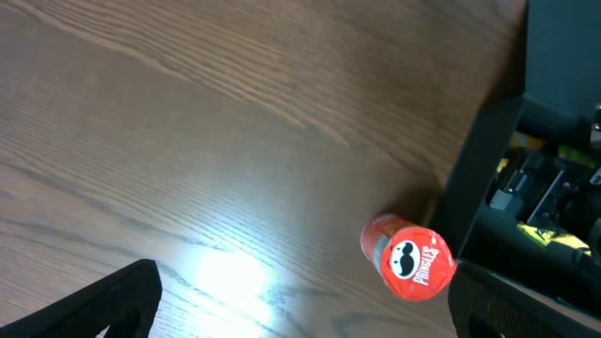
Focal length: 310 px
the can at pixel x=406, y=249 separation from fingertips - 22.5 cm
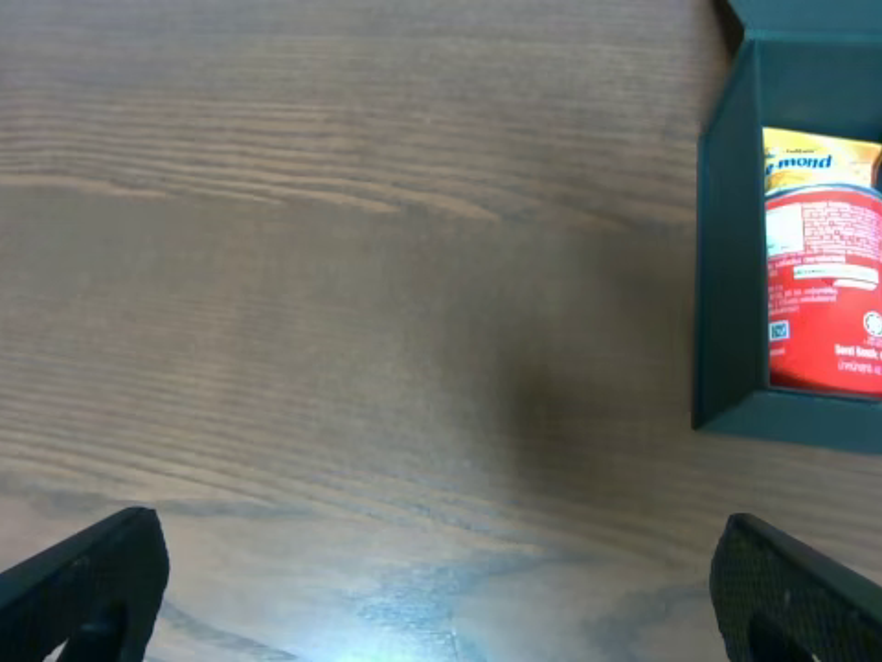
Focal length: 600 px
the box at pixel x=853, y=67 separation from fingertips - 33.2 cm
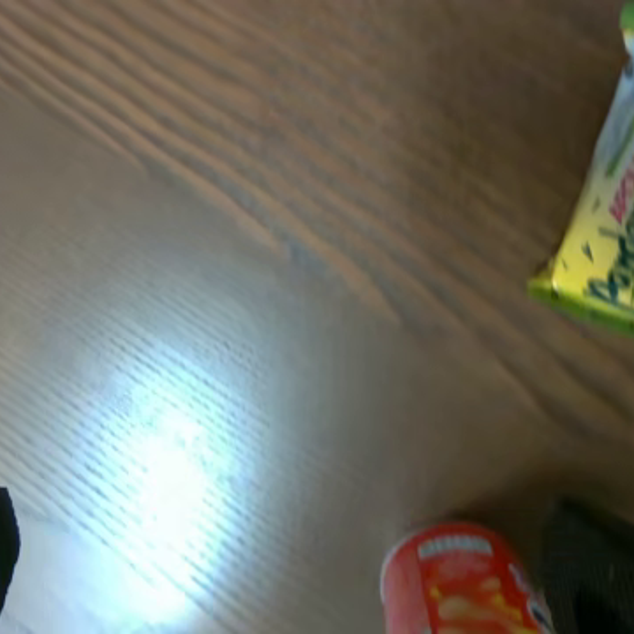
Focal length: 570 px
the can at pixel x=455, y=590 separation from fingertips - 15.7 cm
